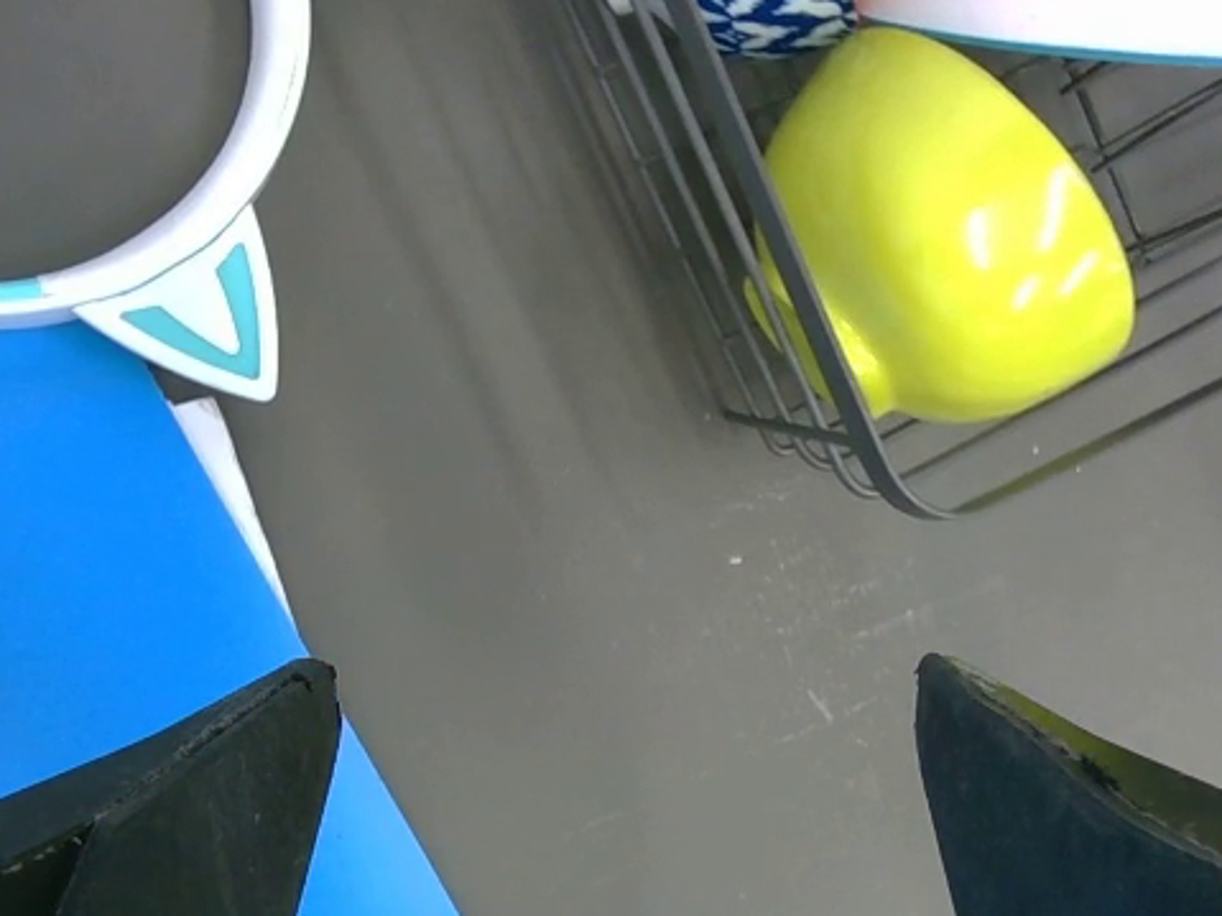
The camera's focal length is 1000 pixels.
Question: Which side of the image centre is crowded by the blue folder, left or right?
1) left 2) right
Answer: 1) left

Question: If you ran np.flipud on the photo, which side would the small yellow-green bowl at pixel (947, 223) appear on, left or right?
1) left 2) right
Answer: 2) right

